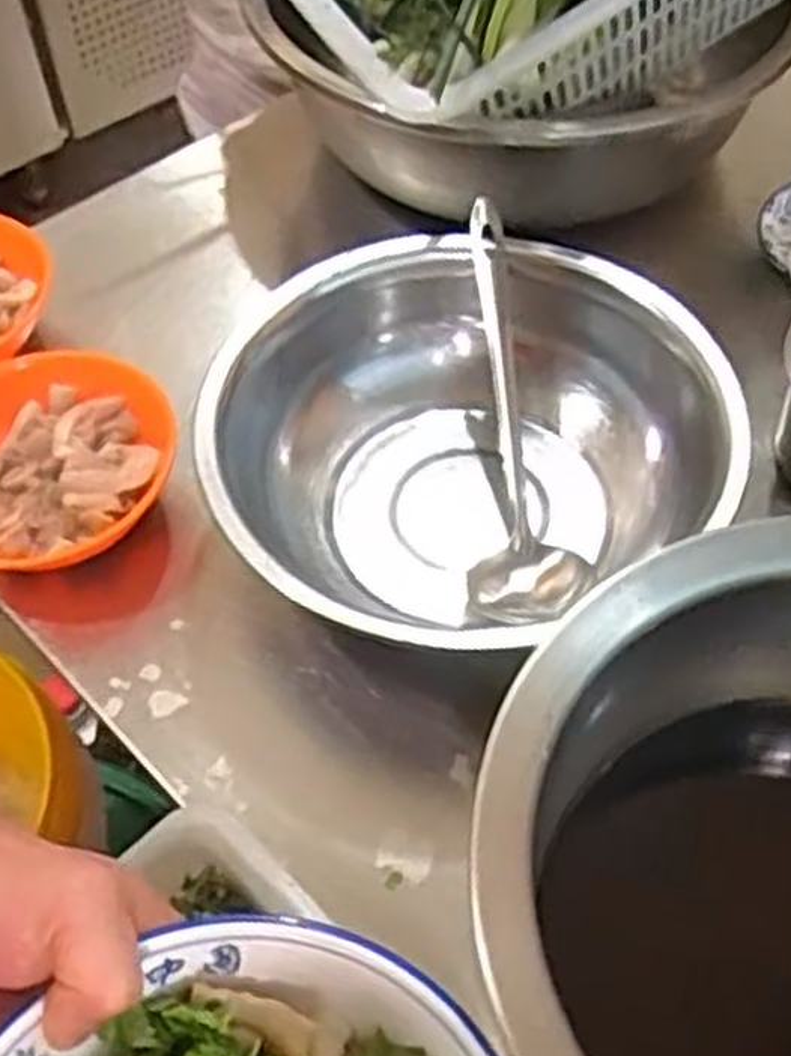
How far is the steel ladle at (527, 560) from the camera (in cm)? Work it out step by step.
Opposite edges: (487, 199), (487, 620)
Actual span ≈ 24.4 cm
Apparent span = 620 − 199 = 421 px
Focal length ≈ 1140 px
Depth = focal length × actual span / apparent span = 1140 × 24.4 / 421 = 66.1 cm
